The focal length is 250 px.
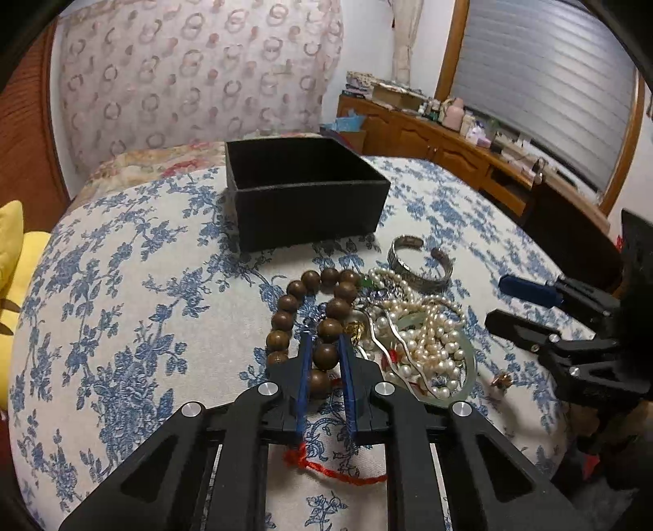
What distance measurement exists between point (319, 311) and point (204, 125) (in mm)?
2057

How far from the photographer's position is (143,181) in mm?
795

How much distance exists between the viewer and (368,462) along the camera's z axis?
105 mm

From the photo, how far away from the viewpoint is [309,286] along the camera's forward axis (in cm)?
17.2

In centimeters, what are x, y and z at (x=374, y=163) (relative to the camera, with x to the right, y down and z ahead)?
(8.0, -19.0, 38.3)

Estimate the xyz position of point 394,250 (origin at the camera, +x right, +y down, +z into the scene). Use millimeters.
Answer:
(58, -24, 211)

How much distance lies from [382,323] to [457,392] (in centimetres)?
6.9

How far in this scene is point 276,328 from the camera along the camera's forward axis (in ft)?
0.479

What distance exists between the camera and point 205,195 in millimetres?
252

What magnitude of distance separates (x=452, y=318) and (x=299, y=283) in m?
0.122

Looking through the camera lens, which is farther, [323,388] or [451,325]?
[451,325]

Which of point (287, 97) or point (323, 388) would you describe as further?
point (287, 97)

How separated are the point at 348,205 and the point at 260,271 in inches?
3.48

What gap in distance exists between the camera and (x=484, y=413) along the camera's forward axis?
127 millimetres

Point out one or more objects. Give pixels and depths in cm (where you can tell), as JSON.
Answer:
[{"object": "red cord bracelet", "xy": [339, 474]}, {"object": "brown wooden bead bracelet", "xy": [286, 304]}, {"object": "pearl necklace", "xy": [429, 335]}, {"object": "silver cuff", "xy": [416, 266]}, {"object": "wooden dresser", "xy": [449, 143], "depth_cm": 119.3}, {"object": "pale green bangle", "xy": [469, 368]}]

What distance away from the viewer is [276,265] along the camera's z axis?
0.192m

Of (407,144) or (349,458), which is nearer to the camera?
(349,458)

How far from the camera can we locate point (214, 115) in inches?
59.56
